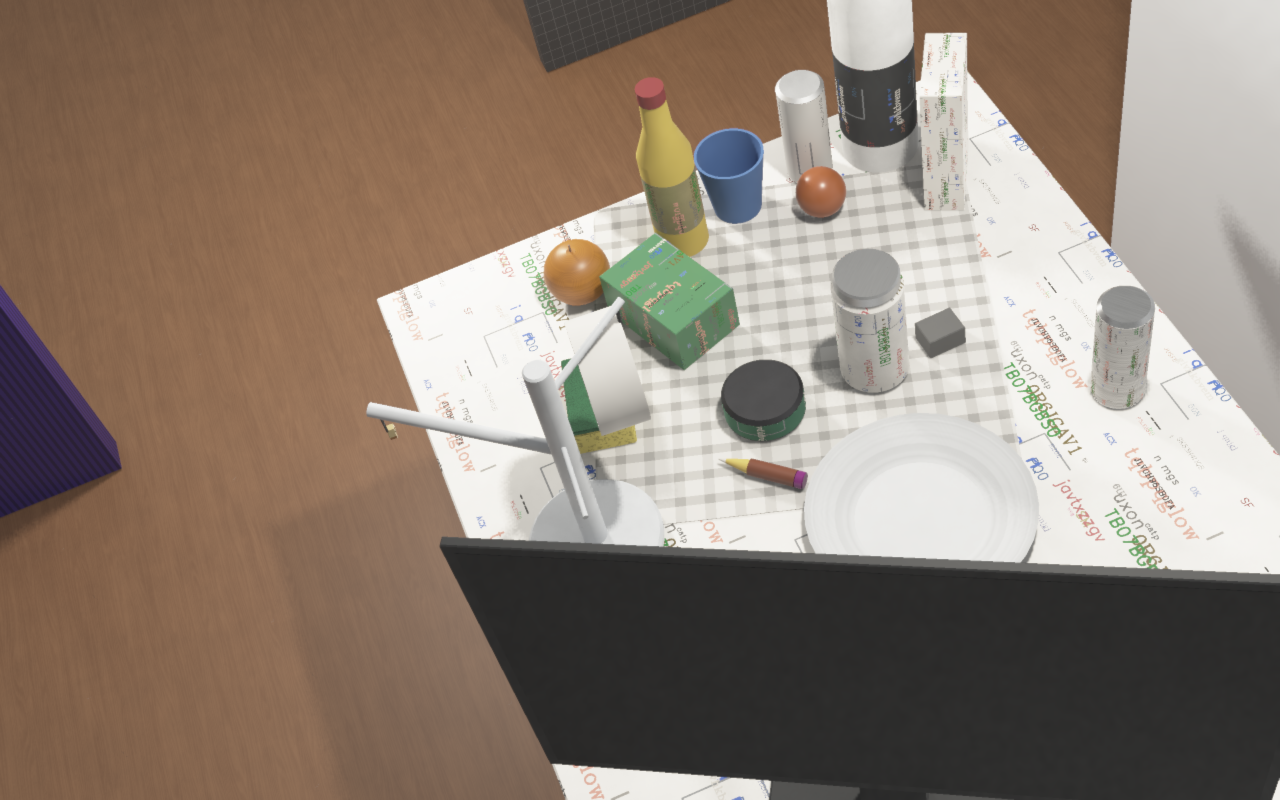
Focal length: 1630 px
Where along the depth axis is the spot at column 852, row 482, counting from the camera? Report lengths in meters. Tell me briefly.
Answer: 1.61 m from the camera.
camera to the plate @ column 922, row 493 distance pls
Report lengths in meters. Tell me briefly.
Answer: The depth is 1.59 m.
Camera-to-box @ column 671, row 300 range? Report lengths in meters. Tell me briefly.
Answer: The depth is 1.72 m.
I'm trying to figure out how much farther back the spot at column 769, row 65 is than the marker @ column 769, row 471. Any idea? Report lengths in meters. Tell me briefly.
Answer: I'd say 1.36 m.
How far away from the viewer does the spot at column 968, row 334 sit? Report lengths in meters. Tell me briefly.
Answer: It's 1.70 m away.
Q: distance between the plate @ column 922, row 493 and the spot at column 787, row 681? Report lengths in meters. Tell me briefly.
Answer: Somewhere around 0.44 m.
Looking at this photo, what's the depth of the spot at column 975, row 631? Report lengths in meters. Tell me briefly.
Answer: The spot at column 975, row 631 sits about 1.10 m away.
How far off is the spot at column 653, row 613 from whoever took this picture? Report lengths in meters. Tell me briefly.
Answer: Depth: 1.15 m.
